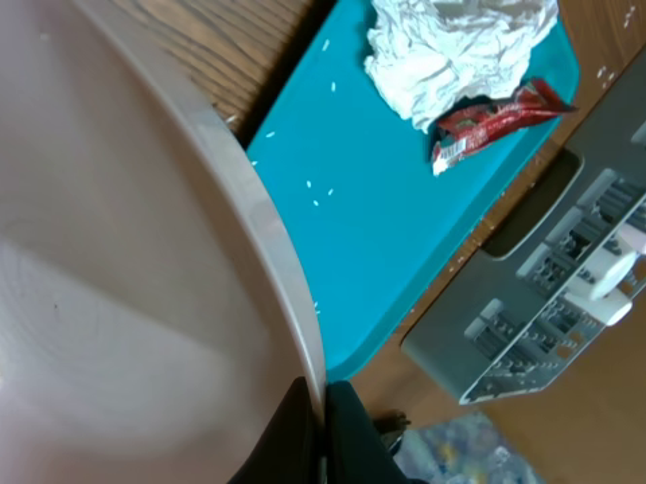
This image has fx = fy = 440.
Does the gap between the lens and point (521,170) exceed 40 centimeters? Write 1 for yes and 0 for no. 1
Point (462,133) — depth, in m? About 0.333 meters from the camera.
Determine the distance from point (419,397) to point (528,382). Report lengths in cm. Around 22.1 centimeters.
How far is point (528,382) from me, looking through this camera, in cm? Point (528,382) sits about 82.7 centimeters away.
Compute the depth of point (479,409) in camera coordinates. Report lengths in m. 1.092 meters, roughly.
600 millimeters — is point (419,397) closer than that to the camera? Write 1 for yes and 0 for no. 0
